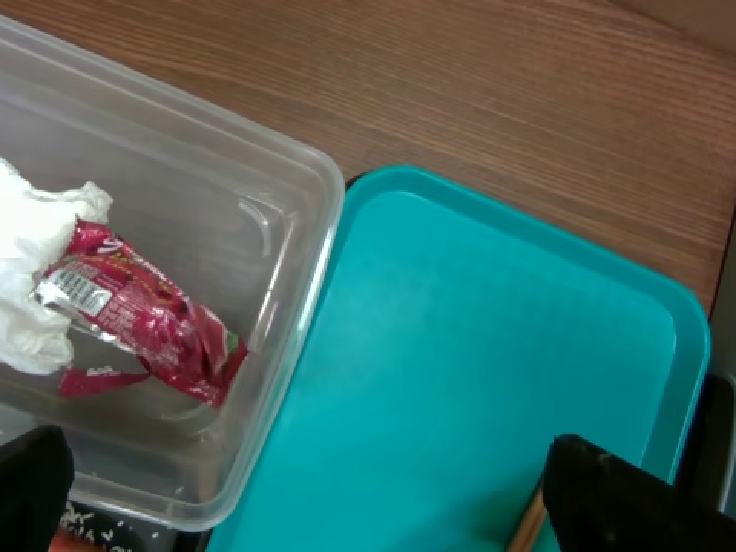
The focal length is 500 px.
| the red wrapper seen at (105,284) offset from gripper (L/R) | 10.3 cm left. |
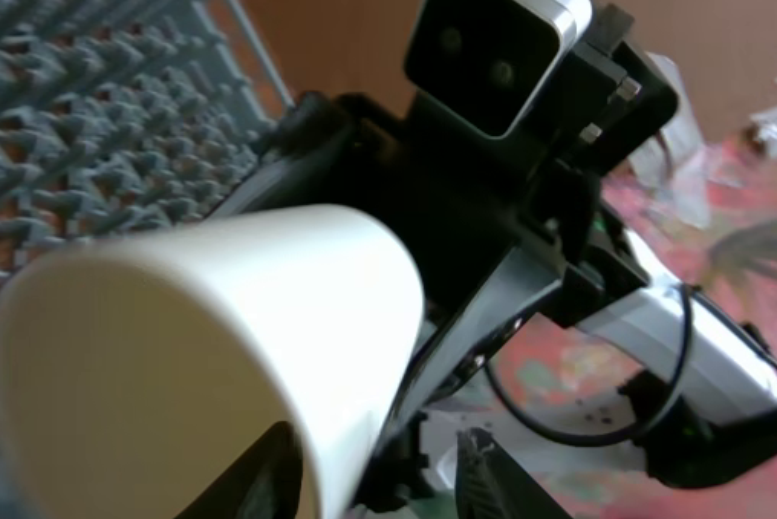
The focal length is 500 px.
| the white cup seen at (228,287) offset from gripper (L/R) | 2.4 cm left. |
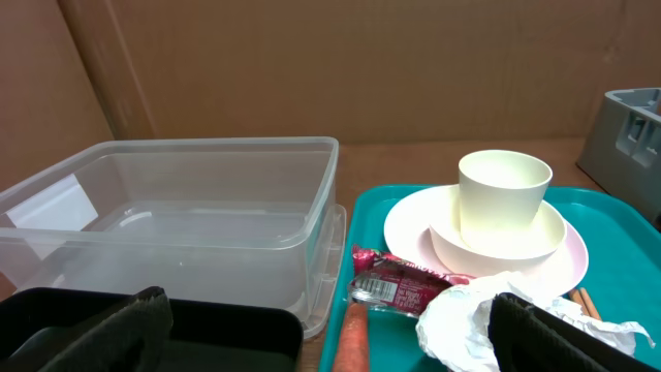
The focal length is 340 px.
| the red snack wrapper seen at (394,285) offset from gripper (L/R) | 4.8 cm right. |
